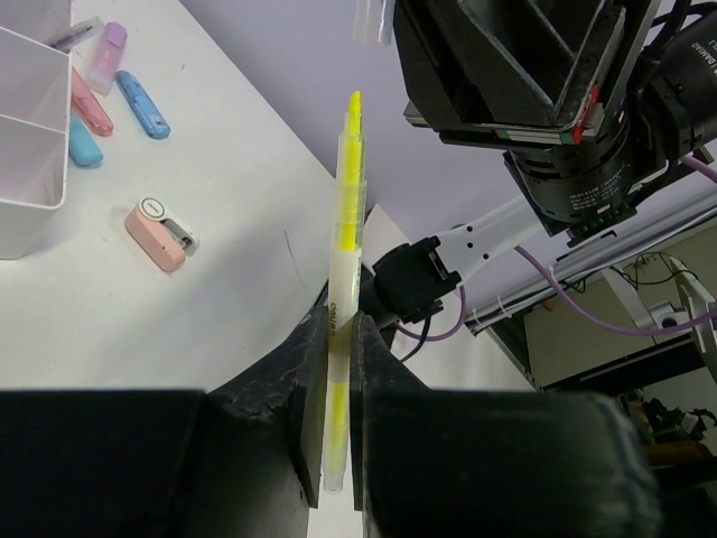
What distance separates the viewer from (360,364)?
3.74 inches

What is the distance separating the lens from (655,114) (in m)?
0.215

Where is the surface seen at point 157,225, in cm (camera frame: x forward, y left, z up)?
(39.1, 18.0, 4.2)

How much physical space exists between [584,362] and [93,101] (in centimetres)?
363.9

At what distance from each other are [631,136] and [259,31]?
647mm

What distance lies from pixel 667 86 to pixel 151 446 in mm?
259

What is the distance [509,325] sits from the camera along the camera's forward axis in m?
3.832

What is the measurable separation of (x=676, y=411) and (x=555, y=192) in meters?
3.965

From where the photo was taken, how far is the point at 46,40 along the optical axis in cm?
29.1

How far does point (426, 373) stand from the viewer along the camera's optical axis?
26.15 inches

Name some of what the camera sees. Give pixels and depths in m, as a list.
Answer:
- thin yellow pen (348, 224): 0.130 m
- pink mini stapler (161, 233): 0.392 m

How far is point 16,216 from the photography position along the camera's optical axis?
0.275 m

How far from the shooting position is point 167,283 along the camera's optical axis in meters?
0.401

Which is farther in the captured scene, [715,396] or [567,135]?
[715,396]

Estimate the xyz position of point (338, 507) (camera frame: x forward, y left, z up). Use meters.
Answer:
(0.413, 0.019, -0.222)

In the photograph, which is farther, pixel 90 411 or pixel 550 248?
pixel 550 248

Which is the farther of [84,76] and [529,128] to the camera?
[84,76]

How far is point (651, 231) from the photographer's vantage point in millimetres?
699
